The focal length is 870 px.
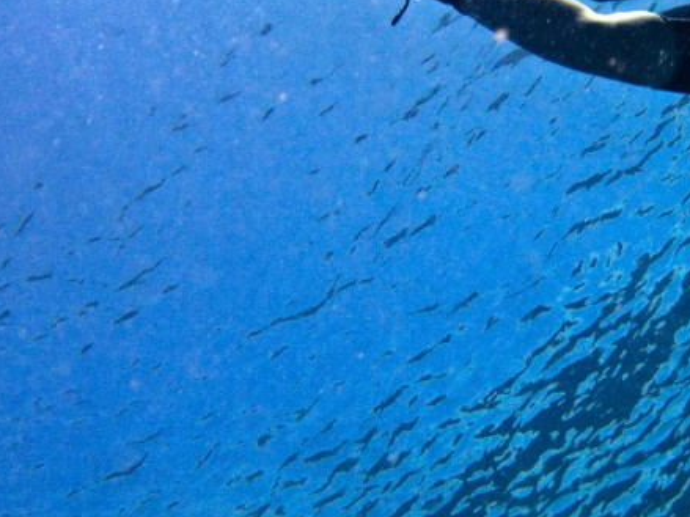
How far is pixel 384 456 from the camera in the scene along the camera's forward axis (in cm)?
1450

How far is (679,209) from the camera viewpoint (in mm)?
12490

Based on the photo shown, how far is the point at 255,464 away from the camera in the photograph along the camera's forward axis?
552 inches

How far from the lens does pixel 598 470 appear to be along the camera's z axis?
16022 mm

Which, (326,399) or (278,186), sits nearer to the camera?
(278,186)

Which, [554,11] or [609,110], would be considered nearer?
[554,11]

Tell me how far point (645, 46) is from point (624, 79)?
0.50ft

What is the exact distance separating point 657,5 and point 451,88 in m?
3.32

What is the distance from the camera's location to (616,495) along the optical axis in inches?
657

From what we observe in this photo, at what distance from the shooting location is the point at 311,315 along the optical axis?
1232cm

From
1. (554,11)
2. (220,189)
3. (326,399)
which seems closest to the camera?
(554,11)

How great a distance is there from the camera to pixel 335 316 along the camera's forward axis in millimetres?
12377

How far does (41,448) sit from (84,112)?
5.29 m

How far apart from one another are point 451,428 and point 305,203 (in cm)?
525

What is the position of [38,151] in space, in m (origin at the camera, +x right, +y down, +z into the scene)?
(-3.27, -1.21, 10.17)

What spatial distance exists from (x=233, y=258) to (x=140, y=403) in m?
2.62

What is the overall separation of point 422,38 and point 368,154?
5.43 feet

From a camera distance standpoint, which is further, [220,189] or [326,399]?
[326,399]

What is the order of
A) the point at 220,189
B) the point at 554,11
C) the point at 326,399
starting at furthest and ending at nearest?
the point at 326,399, the point at 220,189, the point at 554,11

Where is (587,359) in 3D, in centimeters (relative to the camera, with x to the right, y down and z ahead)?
(399, 165, 1410)

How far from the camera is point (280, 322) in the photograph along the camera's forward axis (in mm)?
12290

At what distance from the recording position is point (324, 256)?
11.8 m

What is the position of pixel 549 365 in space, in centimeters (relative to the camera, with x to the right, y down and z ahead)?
(333, 172, 1402)
